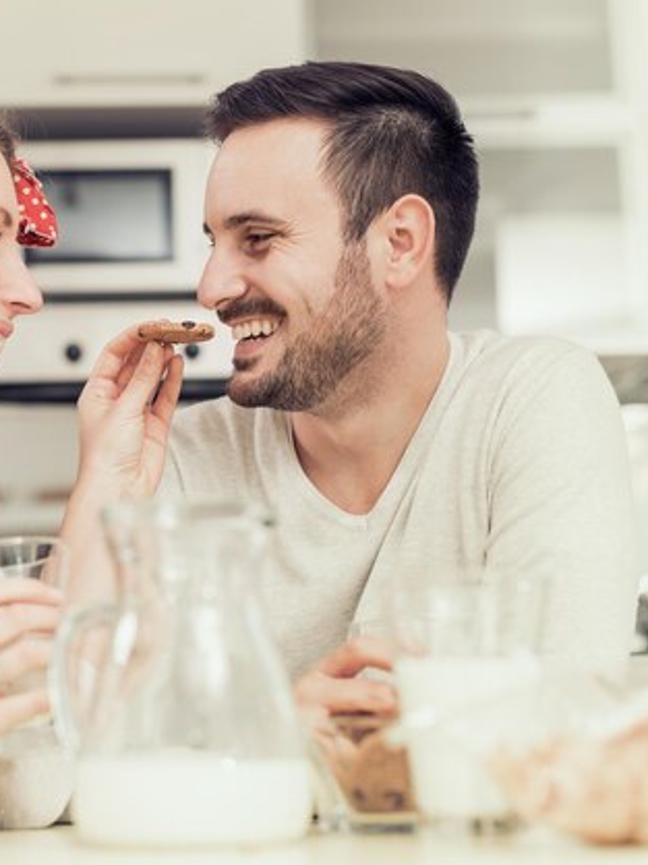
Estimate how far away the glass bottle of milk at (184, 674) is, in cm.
74.2
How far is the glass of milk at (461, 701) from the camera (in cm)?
78.6
